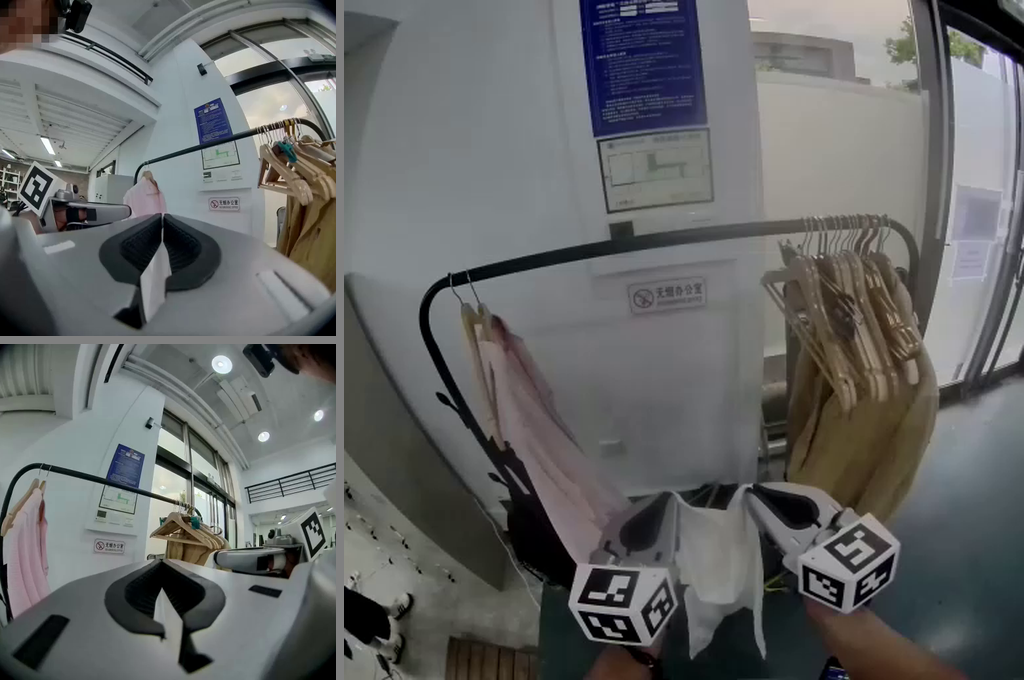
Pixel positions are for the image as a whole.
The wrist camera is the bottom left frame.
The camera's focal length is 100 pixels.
What distance is there between the surface at (229, 505) and the surface at (226, 526)? Measure in m. 1.01 m
What distance is there between the surface at (226, 467) and the surface at (228, 522)? Measure in m. 2.68 m
What distance is there between the surface at (157, 533) and the surface at (137, 461)? Measure in m. 0.74 m
The surface at (163, 435) nearer to the lens than the surface at (157, 533)? Reply YES or NO. NO
How much further away from here is the surface at (226, 467) than the surface at (137, 461)? Measure in m. 3.02 m
The surface at (228, 522) — depth? Measure in m. 2.83 m
